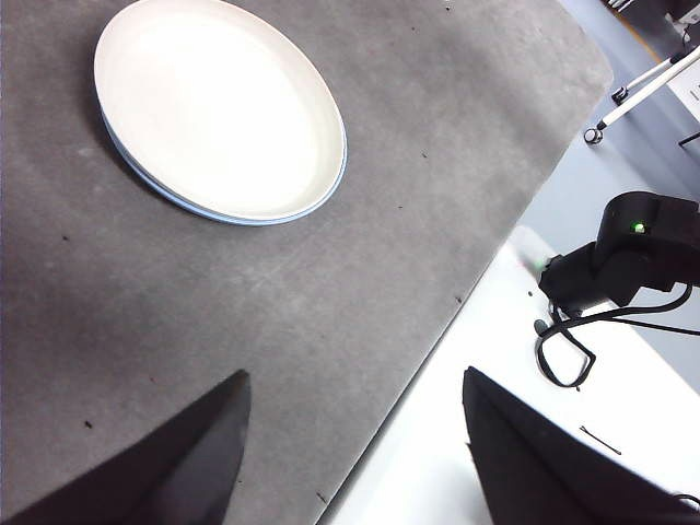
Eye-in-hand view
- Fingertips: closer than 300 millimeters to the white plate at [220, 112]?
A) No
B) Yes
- A
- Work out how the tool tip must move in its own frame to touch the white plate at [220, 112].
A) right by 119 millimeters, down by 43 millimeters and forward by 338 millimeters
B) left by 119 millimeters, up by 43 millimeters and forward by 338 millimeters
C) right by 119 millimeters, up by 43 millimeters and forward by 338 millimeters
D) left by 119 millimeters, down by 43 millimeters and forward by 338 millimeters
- B
